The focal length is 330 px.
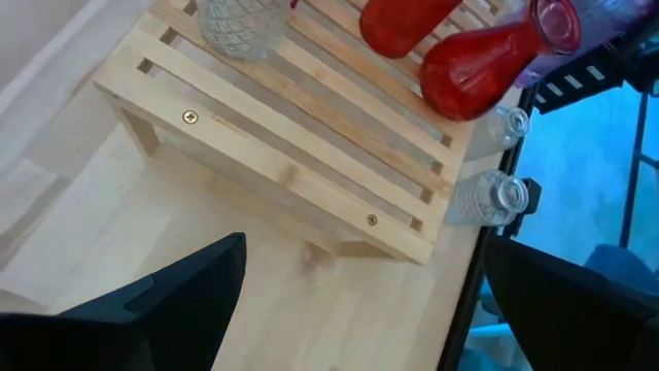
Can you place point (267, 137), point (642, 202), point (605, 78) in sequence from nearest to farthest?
point (267, 137)
point (605, 78)
point (642, 202)

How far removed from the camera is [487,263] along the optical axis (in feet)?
0.34

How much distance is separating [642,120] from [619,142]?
1.143 ft

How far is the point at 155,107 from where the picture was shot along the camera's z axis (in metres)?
0.20

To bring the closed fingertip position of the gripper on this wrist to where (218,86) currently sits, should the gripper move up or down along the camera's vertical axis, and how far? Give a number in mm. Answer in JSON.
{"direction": "up", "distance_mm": 88}

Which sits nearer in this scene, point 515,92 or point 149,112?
point 149,112

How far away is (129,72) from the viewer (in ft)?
0.66

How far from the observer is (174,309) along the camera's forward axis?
0.222 ft

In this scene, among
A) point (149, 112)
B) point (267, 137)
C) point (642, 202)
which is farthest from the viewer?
point (642, 202)

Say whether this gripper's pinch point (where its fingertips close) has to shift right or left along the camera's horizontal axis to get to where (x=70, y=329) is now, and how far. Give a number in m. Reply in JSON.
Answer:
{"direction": "left", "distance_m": 0.046}

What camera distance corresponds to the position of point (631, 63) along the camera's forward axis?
2.225 ft

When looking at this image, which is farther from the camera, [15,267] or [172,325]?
[15,267]

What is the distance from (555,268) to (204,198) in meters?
0.34

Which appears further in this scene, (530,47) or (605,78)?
(605,78)

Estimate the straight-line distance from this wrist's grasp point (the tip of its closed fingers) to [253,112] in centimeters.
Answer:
15.2

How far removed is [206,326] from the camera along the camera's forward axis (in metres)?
0.08

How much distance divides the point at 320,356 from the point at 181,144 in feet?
0.94

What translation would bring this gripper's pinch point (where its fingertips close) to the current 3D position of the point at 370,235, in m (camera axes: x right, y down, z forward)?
(0.018, 0.016, 0.139)

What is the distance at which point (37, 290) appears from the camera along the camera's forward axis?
0.977 feet

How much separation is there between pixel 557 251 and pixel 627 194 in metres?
0.78

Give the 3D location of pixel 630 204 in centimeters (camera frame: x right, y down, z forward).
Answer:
(185.9, 9.7, 205.3)

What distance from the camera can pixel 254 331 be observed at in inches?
14.27

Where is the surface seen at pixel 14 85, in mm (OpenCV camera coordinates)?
(-302, -99, 314)

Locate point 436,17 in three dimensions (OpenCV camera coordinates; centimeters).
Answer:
(7.3, -12.1, 23.4)

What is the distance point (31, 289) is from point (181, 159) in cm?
17.5

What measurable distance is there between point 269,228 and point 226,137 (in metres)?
0.18

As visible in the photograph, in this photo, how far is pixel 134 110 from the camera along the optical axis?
0.21 meters
